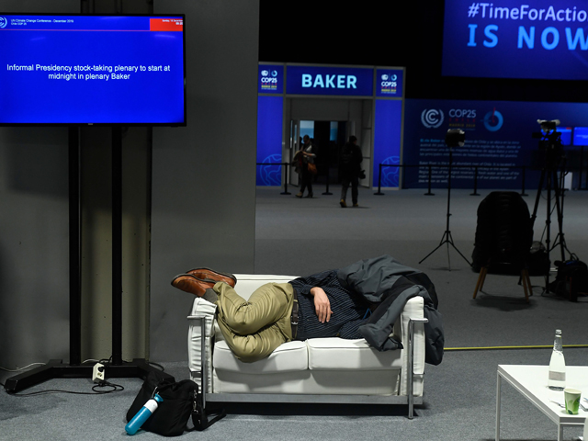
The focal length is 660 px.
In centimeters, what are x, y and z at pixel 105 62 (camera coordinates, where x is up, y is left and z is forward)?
(92, 110, 385)

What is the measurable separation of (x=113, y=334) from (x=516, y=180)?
16.1 metres

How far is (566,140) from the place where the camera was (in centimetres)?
1814

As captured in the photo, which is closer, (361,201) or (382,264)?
(382,264)

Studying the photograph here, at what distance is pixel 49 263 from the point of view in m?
4.23

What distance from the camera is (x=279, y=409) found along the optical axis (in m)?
3.68

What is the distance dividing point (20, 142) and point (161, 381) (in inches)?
70.4

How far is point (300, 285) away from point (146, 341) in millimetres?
1218

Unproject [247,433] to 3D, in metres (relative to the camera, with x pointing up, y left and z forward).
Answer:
(-1.07, 0.23, 3.33)

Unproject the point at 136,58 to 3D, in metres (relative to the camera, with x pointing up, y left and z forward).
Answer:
(0.95, 0.92, 3.87)

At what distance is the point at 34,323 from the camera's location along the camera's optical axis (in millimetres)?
4270

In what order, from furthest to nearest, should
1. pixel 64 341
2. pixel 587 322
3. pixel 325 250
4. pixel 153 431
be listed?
pixel 325 250 → pixel 587 322 → pixel 64 341 → pixel 153 431

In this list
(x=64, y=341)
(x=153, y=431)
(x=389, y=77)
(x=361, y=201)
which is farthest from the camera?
(x=389, y=77)

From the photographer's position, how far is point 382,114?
17594 mm

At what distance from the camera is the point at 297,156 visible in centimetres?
1526

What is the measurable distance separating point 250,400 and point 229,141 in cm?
170

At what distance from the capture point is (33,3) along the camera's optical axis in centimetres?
407

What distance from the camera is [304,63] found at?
1719 cm

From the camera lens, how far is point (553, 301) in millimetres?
6520

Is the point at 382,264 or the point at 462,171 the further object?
the point at 462,171

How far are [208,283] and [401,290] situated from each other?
1.07 m

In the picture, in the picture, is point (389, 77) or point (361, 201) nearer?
point (361, 201)

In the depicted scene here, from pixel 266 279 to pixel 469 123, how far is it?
1507 centimetres
